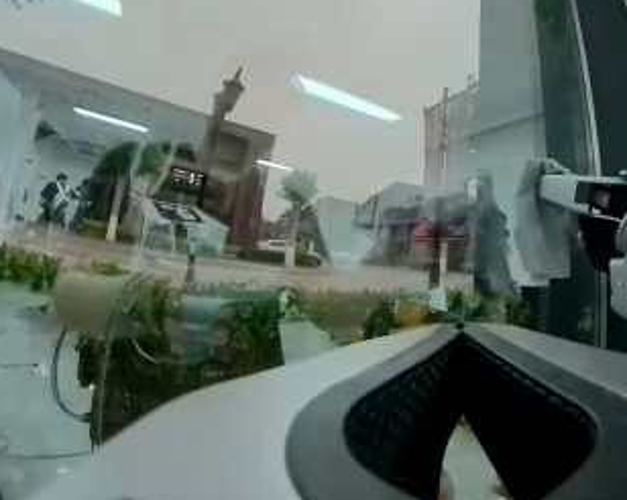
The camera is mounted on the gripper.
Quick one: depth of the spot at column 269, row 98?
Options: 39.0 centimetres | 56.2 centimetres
39.0 centimetres
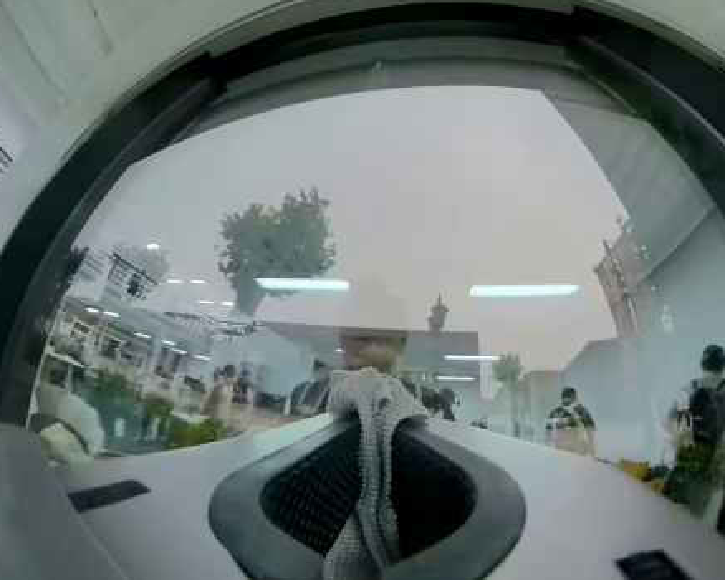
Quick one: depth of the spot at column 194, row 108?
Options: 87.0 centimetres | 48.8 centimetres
87.0 centimetres
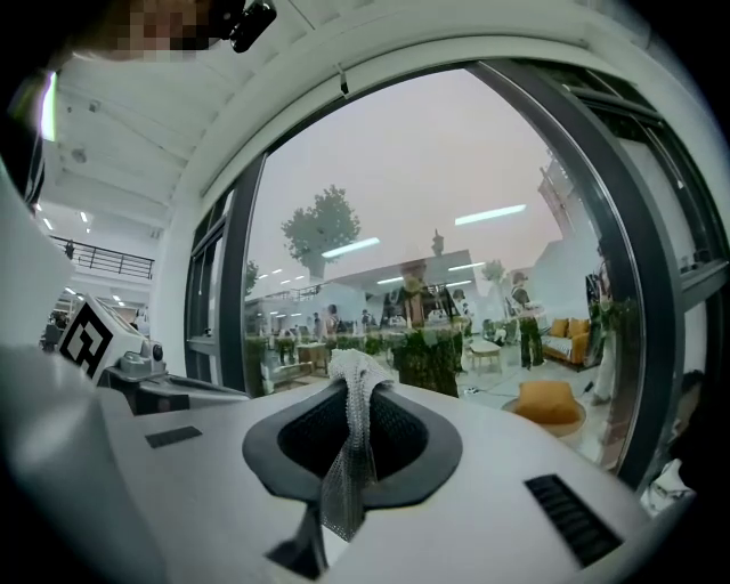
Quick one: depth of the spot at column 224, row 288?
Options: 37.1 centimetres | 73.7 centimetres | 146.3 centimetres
73.7 centimetres
